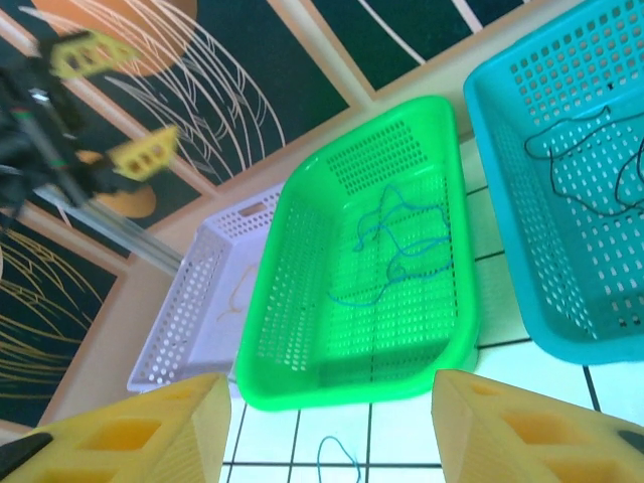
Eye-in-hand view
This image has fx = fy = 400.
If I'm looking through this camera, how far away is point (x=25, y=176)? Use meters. I'd say 0.262 m.
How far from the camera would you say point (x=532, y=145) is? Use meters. It's roughly 0.454 m from the lens.
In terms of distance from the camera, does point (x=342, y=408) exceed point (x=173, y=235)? no
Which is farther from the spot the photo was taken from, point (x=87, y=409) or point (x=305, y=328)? Probably point (x=87, y=409).
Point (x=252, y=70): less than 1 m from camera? yes
